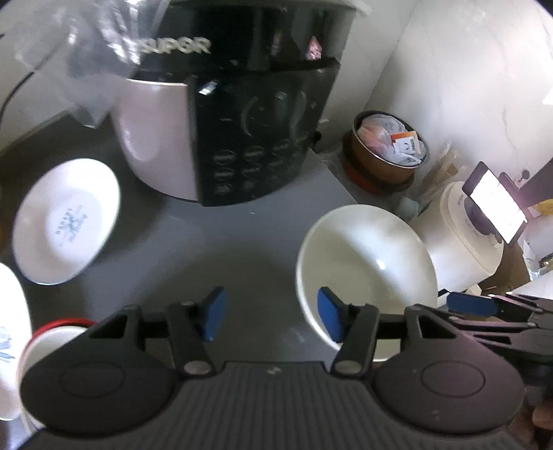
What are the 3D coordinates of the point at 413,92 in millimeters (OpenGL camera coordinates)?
(474, 470, -683)

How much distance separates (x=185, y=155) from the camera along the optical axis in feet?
0.705

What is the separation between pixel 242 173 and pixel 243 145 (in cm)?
3.8

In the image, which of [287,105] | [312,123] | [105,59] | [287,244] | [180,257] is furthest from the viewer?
[287,244]

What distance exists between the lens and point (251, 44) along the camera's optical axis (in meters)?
0.127

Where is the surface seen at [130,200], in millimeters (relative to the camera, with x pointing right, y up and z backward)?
(-186, 41, -300)

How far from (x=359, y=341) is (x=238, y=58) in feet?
0.529

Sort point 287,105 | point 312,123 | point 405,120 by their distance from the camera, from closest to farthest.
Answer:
point 287,105 → point 312,123 → point 405,120

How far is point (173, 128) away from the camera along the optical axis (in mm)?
186

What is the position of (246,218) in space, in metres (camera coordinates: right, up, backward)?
(-0.033, 0.017, -0.318)

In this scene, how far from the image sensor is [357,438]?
0.117ft

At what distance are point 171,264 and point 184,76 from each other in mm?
203

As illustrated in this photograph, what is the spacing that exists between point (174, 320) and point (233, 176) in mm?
179

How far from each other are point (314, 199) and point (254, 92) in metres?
0.209

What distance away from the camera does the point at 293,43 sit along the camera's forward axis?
0.140 metres

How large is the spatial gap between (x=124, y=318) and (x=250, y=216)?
24.5 cm

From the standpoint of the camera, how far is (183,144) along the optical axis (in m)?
0.202

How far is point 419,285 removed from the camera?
0.245 metres

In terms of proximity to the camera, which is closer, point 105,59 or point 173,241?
point 105,59

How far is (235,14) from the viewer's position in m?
0.106

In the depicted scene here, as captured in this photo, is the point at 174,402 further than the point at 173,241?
No

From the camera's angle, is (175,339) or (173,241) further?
(173,241)

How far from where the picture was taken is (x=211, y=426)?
0.130 feet
